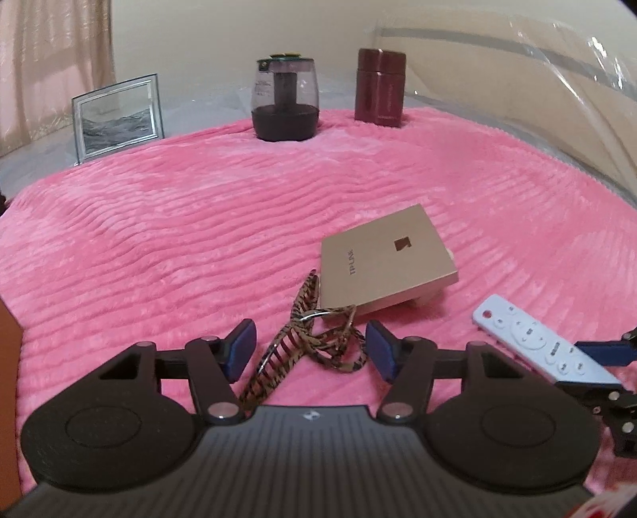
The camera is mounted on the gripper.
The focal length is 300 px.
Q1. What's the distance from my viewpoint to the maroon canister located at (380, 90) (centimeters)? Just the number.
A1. 56.2

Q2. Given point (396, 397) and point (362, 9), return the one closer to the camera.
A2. point (396, 397)

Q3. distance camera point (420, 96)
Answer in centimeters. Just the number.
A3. 112.5

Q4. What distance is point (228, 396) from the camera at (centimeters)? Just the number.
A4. 6.6

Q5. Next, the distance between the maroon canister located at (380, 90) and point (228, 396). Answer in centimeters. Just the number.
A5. 65.0

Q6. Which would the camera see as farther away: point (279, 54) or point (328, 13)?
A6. point (328, 13)

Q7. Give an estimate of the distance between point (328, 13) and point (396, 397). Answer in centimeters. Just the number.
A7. 152.8

